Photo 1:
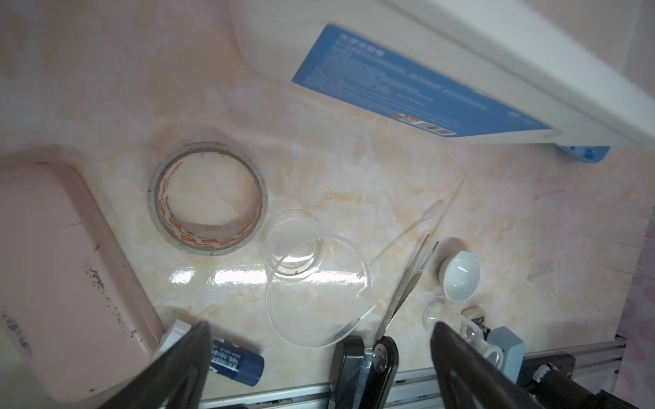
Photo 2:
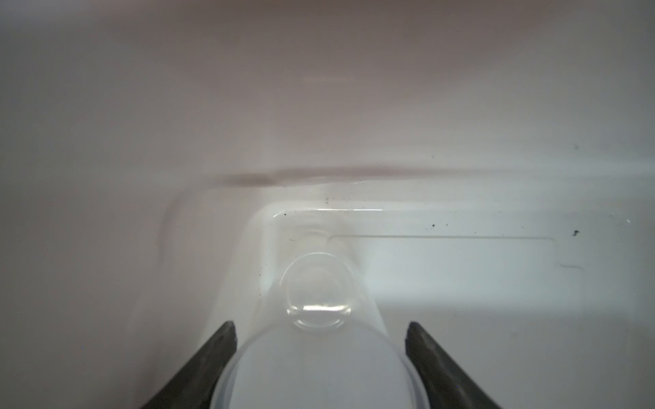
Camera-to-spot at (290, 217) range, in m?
The spot at (290, 217) has a depth from the camera of 0.184 metres.

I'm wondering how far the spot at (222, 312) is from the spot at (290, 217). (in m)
In the real scene, the spot at (290, 217) and the spot at (222, 312) are separated by 0.092 metres, point to point.

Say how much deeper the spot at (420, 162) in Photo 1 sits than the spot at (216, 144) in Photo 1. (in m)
Along the optical axis, the spot at (420, 162) in Photo 1 is offset behind the spot at (216, 144) in Photo 1 by 0.093 metres.

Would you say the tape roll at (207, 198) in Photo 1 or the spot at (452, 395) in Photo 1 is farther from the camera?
Of the two, the tape roll at (207, 198) in Photo 1 and the spot at (452, 395) in Photo 1, the farther is the tape roll at (207, 198) in Photo 1.

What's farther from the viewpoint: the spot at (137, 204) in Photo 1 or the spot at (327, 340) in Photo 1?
Of the spot at (137, 204) in Photo 1 and the spot at (327, 340) in Photo 1, the one with the larger depth is the spot at (327, 340) in Photo 1.

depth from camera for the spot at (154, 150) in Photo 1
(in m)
The camera is separated from the spot at (154, 150) in Photo 1 by 0.191 metres.

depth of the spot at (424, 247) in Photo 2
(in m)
Along the camera's viewing axis, the spot at (424, 247) in Photo 2 is 0.177 metres out.

